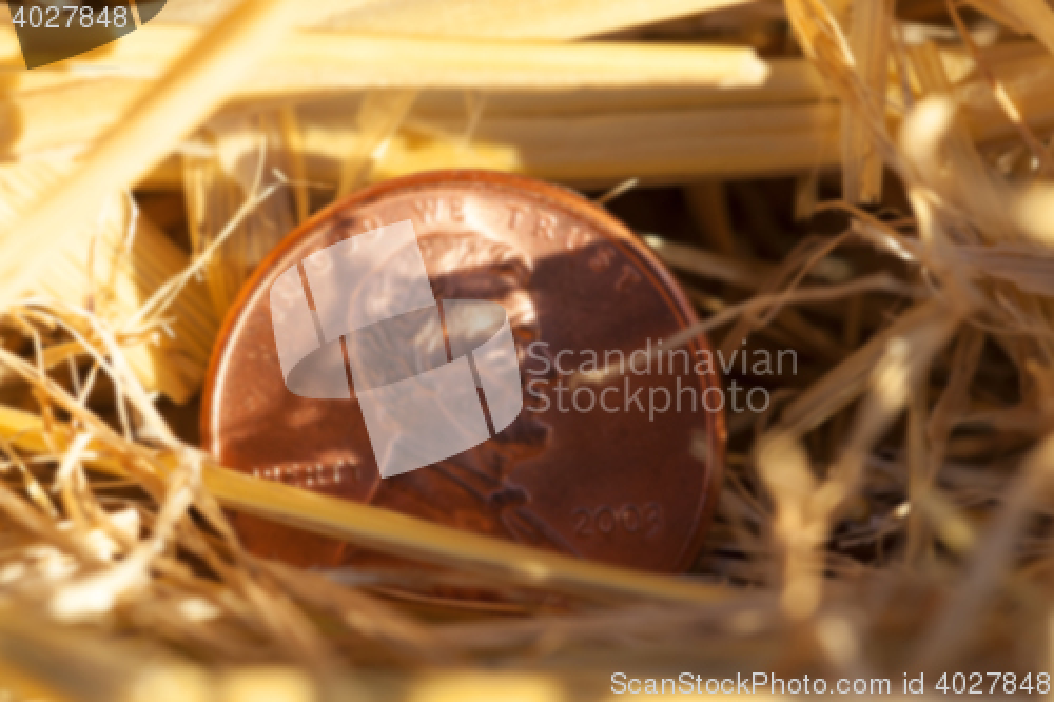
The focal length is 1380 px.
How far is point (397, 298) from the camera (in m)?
0.05
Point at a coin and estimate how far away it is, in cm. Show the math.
Location: (565, 361)
Opposite edges: (216, 357), (713, 403)
Apparent span = √((713 - 216)² + (403 - 357)²) = 499 px
Actual span ≈ 1.8 cm
Distance from the camera = focal length · actual span / apparent span = 1380 · 1.8 / 499 = 5.0 cm
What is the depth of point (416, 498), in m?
0.05
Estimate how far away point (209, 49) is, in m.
0.04
